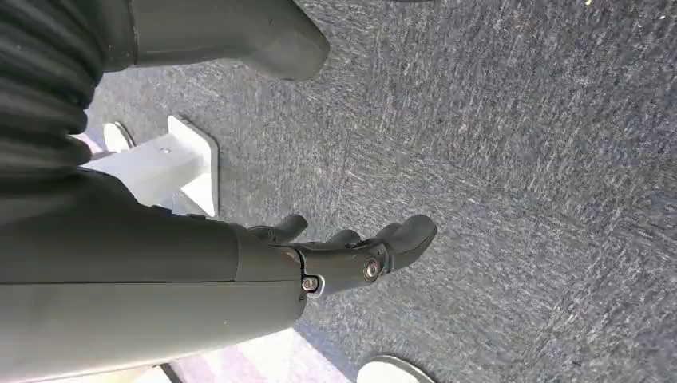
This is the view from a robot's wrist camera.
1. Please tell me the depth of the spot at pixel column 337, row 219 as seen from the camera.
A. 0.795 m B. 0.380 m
A
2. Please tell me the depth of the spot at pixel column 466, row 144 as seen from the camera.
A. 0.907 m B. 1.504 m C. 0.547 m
C
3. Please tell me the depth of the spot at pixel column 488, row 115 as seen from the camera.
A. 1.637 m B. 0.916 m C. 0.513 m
C
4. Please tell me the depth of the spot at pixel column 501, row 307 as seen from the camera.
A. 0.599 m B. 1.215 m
A
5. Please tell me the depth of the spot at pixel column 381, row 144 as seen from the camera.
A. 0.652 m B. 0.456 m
A
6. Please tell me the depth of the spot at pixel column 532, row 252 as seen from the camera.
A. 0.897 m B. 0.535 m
B
